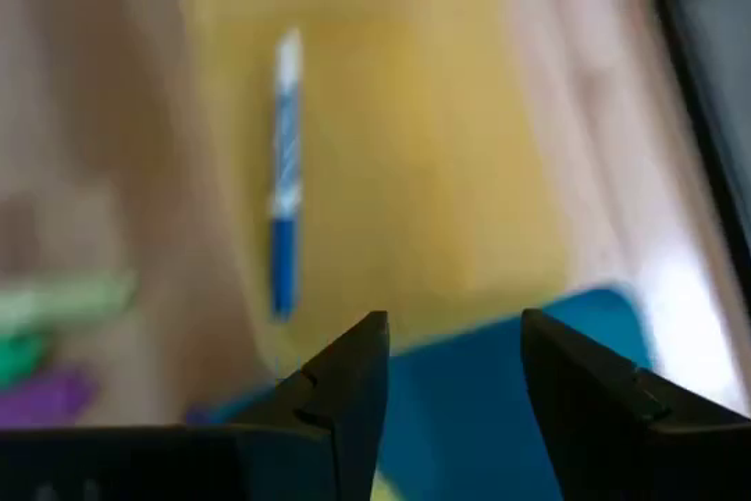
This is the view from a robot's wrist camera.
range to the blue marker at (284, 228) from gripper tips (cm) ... 13
